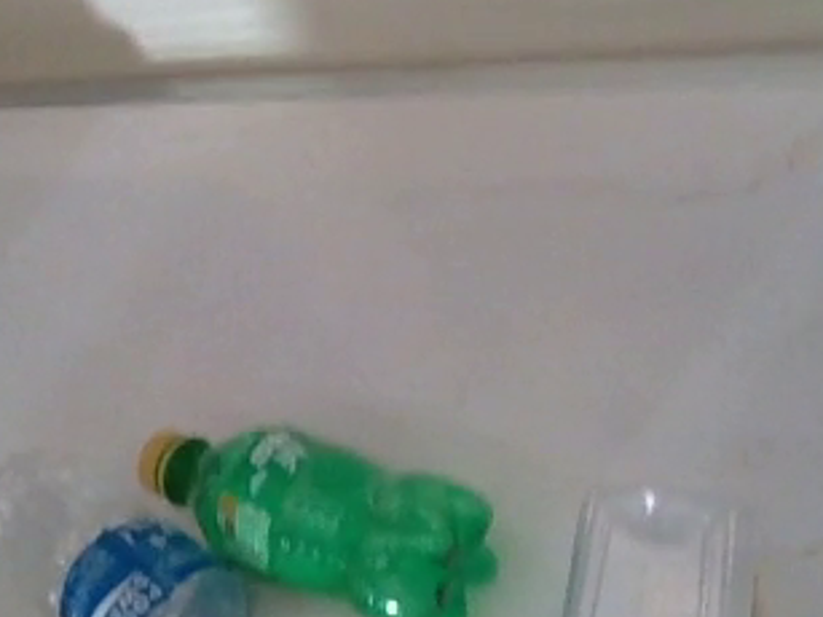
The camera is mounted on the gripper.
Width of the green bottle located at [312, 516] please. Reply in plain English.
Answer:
5.5 cm
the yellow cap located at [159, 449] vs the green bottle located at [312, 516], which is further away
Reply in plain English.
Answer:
The yellow cap sits farther back.
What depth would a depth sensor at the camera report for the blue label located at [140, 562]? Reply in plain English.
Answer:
About 40.8 cm.
